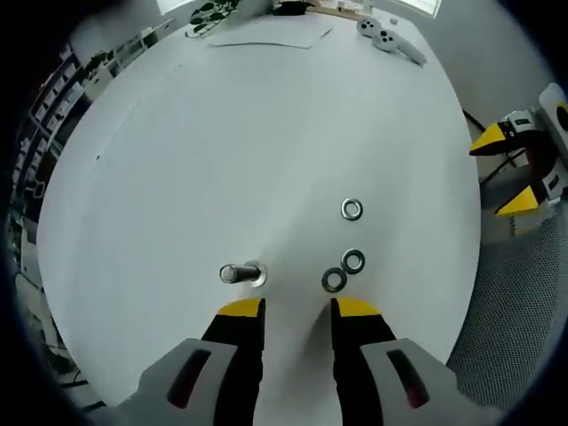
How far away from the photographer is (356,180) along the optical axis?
6.28 inches

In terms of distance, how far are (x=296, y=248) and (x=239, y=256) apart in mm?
46

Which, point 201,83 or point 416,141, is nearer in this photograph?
point 416,141

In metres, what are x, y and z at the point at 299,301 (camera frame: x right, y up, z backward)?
(0.004, -0.064, -0.131)

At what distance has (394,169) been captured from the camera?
0.163m

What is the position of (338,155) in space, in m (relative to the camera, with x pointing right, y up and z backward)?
(0.042, 0.057, -0.167)

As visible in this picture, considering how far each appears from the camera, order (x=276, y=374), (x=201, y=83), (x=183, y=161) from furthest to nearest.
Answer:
(x=201, y=83), (x=183, y=161), (x=276, y=374)

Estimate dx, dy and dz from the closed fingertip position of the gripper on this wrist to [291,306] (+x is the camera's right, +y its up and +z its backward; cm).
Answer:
(0.1, -1.8, -0.6)

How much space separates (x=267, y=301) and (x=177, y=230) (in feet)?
0.333

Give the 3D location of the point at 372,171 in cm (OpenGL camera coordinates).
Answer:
(7.4, 4.2, -16.2)

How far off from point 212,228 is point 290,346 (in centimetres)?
11.6

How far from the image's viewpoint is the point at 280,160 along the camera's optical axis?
166 millimetres

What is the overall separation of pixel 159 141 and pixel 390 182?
272 mm

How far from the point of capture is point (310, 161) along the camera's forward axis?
0.165 metres

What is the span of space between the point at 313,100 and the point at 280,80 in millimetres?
64

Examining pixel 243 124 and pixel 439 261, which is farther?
pixel 243 124

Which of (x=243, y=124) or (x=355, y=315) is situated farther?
(x=243, y=124)

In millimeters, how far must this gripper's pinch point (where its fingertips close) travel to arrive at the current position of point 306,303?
21

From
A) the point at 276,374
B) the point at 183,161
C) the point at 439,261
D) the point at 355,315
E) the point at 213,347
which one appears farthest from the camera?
the point at 183,161

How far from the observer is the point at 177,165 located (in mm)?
167

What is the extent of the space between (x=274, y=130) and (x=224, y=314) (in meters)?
0.168

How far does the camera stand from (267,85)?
0.661 ft

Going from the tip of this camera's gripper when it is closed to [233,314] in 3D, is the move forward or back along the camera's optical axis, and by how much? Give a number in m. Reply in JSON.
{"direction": "back", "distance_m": 0.041}

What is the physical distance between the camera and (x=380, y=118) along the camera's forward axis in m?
0.184

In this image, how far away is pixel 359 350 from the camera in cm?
5.9

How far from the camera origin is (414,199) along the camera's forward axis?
0.506 feet

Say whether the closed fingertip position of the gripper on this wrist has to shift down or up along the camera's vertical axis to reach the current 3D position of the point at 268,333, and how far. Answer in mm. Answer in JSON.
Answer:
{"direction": "down", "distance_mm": 40}
